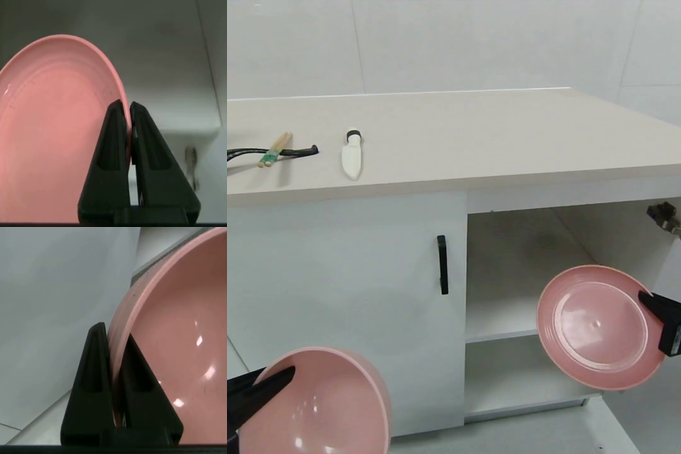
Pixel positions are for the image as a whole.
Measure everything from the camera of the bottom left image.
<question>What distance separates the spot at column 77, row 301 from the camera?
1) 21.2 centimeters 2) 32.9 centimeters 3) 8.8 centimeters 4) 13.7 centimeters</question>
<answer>2</answer>
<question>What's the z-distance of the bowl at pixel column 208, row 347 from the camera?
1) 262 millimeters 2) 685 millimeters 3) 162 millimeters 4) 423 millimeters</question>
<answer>3</answer>
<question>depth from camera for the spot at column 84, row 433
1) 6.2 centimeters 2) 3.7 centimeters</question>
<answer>1</answer>
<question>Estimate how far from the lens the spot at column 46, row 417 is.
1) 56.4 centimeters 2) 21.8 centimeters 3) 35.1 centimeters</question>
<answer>1</answer>
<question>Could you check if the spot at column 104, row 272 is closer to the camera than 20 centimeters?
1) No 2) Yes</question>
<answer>1</answer>
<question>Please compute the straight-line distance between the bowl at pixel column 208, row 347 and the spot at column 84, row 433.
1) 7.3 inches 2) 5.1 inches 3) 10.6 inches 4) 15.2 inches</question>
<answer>2</answer>
